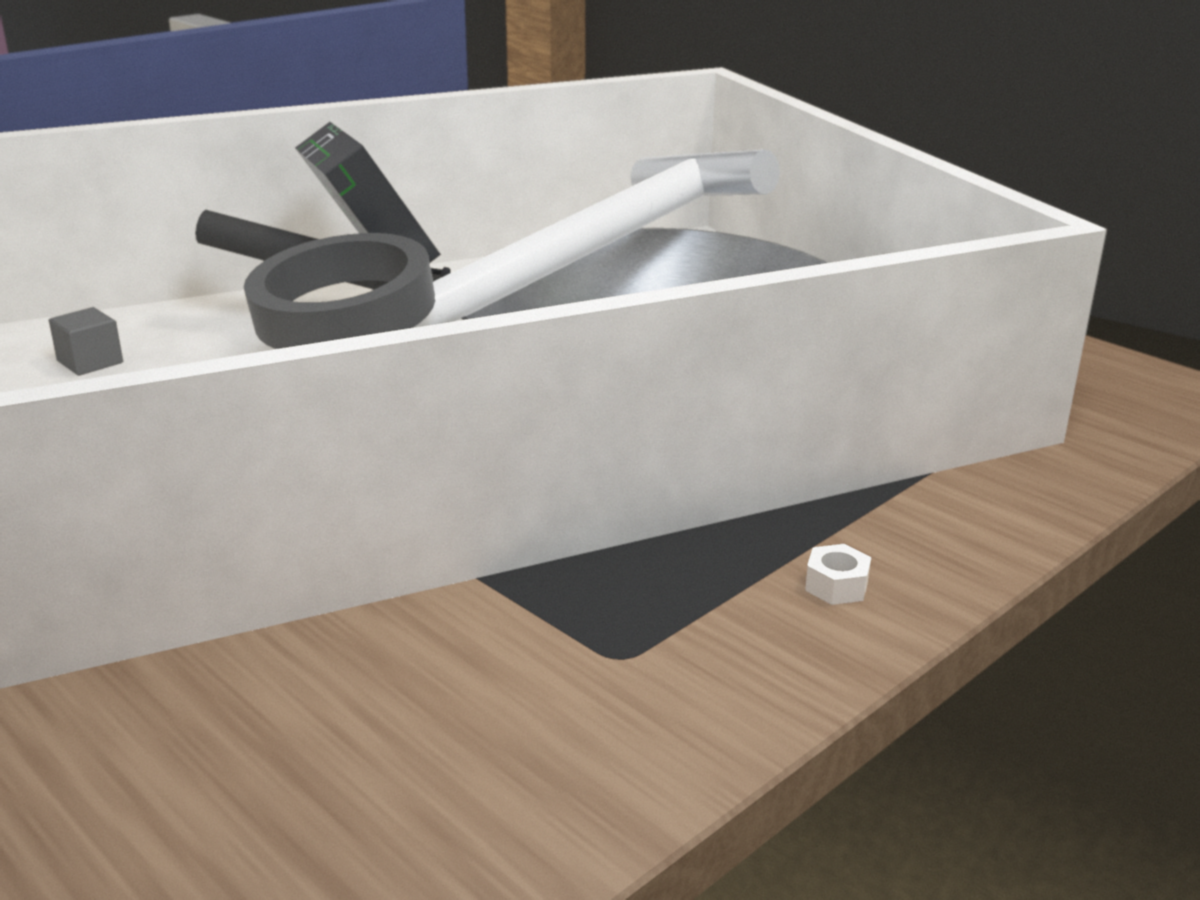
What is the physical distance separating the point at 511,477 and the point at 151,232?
40.2 cm

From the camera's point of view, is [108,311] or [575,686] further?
[108,311]

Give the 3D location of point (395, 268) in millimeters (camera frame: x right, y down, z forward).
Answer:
(-113, -100, 721)

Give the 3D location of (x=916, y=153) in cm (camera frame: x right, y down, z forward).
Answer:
(18.7, -17.5, 77.0)

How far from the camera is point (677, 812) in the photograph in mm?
459

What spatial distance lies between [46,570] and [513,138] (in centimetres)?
51.5

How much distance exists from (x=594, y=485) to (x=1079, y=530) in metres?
0.237

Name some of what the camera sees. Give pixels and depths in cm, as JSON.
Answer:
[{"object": "block", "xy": [86, 340], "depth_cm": 75.8}, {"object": "box", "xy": [360, 186], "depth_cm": 73.4}]

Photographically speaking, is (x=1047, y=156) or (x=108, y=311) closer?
(x=108, y=311)

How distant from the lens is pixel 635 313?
1.834 ft

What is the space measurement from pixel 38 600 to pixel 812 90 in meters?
2.904

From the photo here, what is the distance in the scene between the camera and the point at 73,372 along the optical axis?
2.509 ft

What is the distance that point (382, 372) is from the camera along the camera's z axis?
0.523 metres

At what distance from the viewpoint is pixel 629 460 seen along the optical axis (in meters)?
0.593

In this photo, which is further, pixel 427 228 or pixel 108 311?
pixel 427 228

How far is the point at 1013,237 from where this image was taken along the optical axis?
0.639 m

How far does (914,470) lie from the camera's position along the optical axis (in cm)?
67.0

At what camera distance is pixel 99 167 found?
81.4 centimetres
